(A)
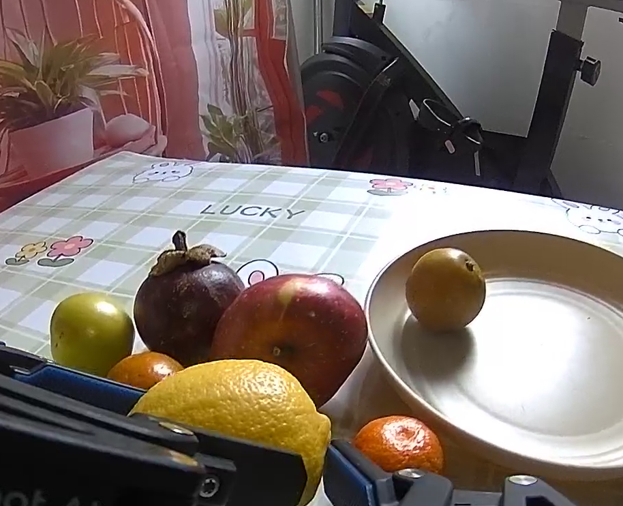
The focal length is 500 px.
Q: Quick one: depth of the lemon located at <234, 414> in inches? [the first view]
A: 4.6 inches
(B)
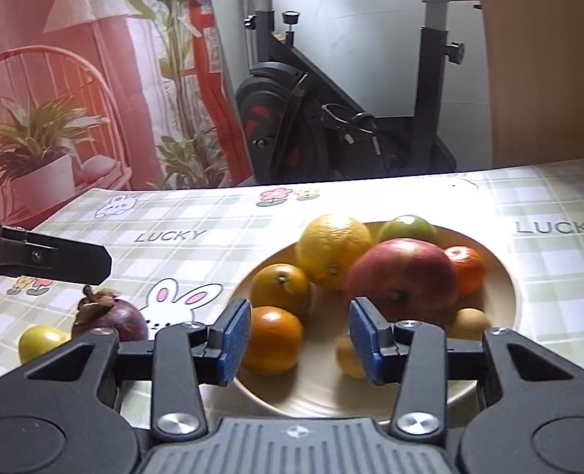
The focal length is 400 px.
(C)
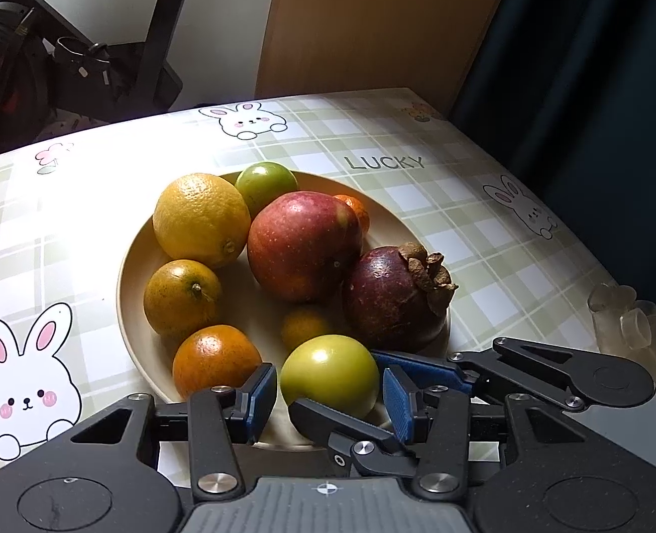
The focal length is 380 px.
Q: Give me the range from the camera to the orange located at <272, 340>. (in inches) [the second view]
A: 9.0 inches
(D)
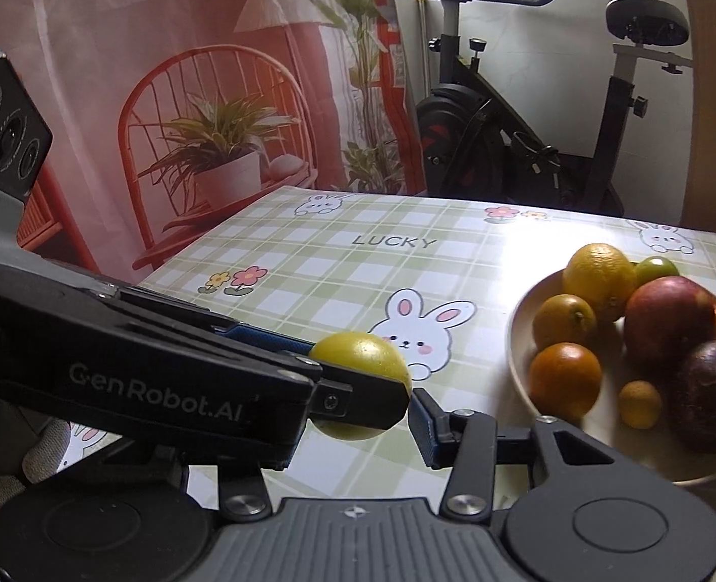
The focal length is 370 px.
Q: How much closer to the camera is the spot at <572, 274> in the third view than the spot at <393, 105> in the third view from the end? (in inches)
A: 38.9 inches
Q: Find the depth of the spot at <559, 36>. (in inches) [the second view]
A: 15.6 inches
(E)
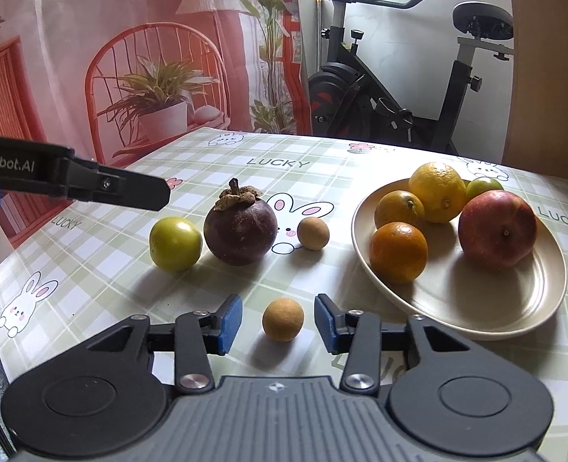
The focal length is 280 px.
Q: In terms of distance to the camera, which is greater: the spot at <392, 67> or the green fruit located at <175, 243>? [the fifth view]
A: the spot at <392, 67>
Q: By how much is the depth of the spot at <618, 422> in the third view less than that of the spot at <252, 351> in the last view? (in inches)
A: 2.6 inches
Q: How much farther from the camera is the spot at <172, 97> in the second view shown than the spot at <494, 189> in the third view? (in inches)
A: 24.7 inches
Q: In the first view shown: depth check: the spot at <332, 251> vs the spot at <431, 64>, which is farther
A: the spot at <431, 64>
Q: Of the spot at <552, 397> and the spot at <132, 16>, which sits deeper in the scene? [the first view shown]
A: the spot at <132, 16>
